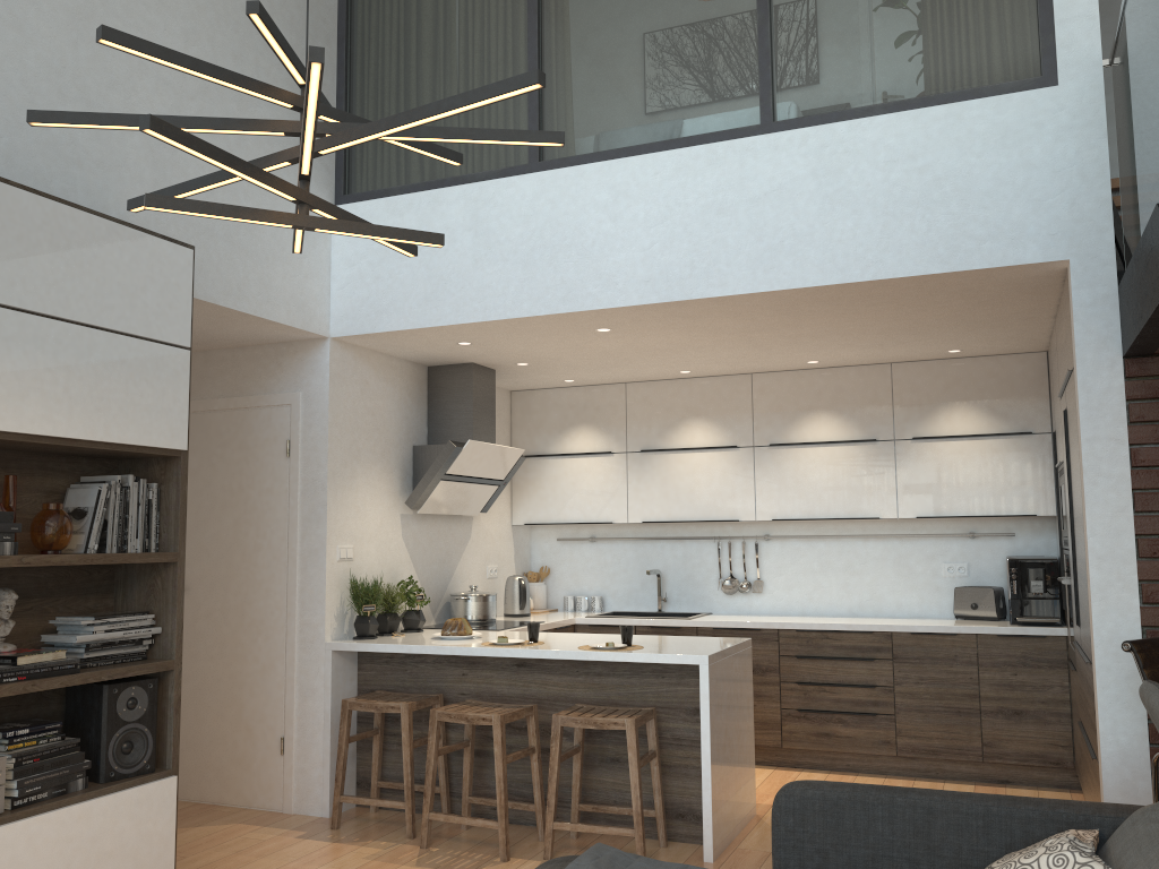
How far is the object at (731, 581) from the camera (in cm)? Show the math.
Endpoints: (743, 540), (743, 593)
Physical span ≈ 35.2 cm
Span in pixels = 593 − 540 = 53 px
Focal length ≈ 1000 px
Distance = focal length × physical span / span in pixels = 1000 × 35.2 / 53 = 664.2 cm
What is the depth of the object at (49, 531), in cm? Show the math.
Endpoints: (52, 502), (52, 552)
Physical span ≈ 16.9 cm
Span in pixels = 552 − 502 = 50 px
Distance = focal length × physical span / span in pixels = 1000 × 16.9 / 50 = 338.0 cm
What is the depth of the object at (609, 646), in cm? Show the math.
Endpoints: (587, 646), (631, 646)
Physical span ≈ 20.3 cm
Span in pixels = 631 − 587 = 44 px
Distance = focal length × physical span / span in pixels = 1000 × 20.3 / 44 = 461.4 cm
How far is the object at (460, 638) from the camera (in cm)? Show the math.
Endpoints: (431, 636), (482, 636)
Physical span ≈ 26.2 cm
Span in pixels = 482 − 431 = 51 px
Distance = focal length × physical span / span in pixels = 1000 × 26.2 / 51 = 513.7 cm
